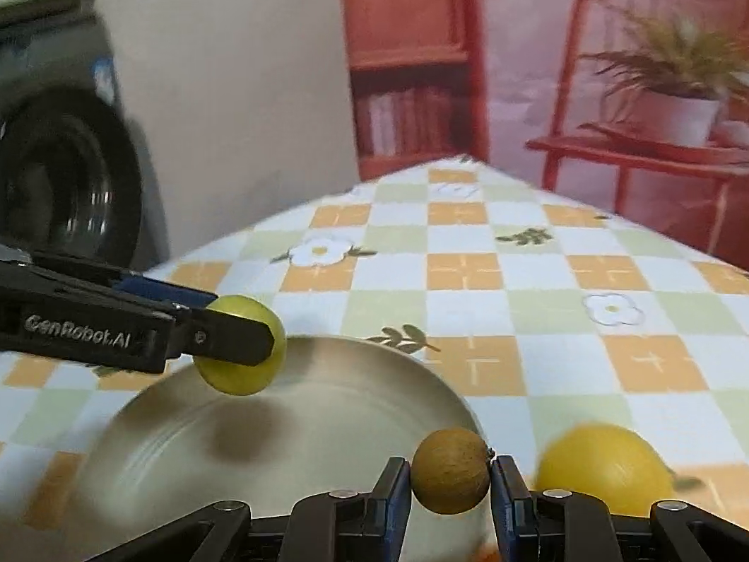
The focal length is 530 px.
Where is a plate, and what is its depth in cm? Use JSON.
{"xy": [347, 403], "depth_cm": 27.3}
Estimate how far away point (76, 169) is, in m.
0.927
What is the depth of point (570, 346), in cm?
32.2
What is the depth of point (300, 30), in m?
0.942
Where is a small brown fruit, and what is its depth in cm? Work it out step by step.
Position in the image: (449, 464)
Edge pixels: (447, 429), (452, 514)
Size in pixels = sqrt((452 - 447)^2 + (514 - 429)^2) = 85 px
Physical size: about 2.4 cm
Depth = focal length * physical size / size in pixels = 530 * 2.4 / 85 = 15.0 cm
